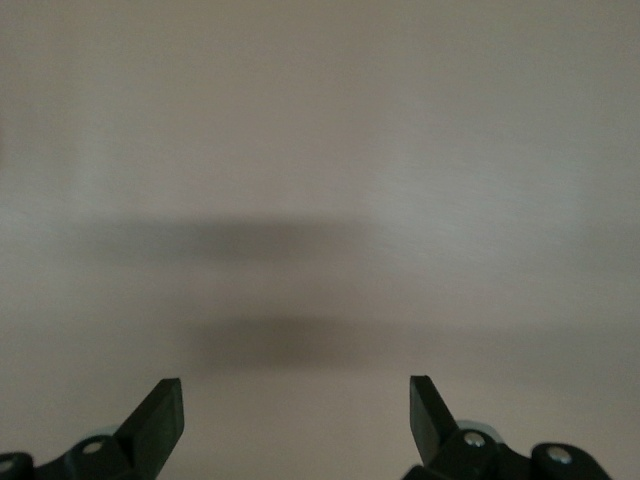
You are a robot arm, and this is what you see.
I want to know how far the spot at pixel (512, 203) is from the camera. Measure in cm. Use a full sentence.
Answer: Measured from the camera, the spot at pixel (512, 203) is 26.1 cm away.
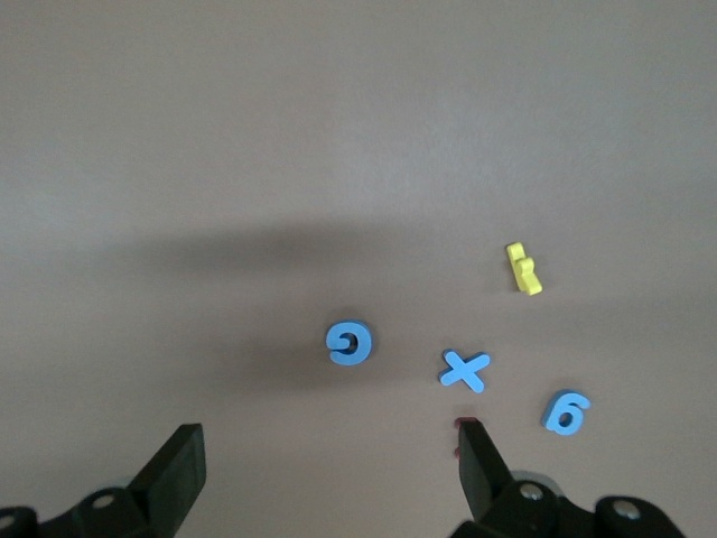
I want to know how far the spot at pixel (390, 105) is from the camera. Measure in cm. Use a full sentence.
Answer: Measured from the camera, the spot at pixel (390, 105) is 28.4 cm away.
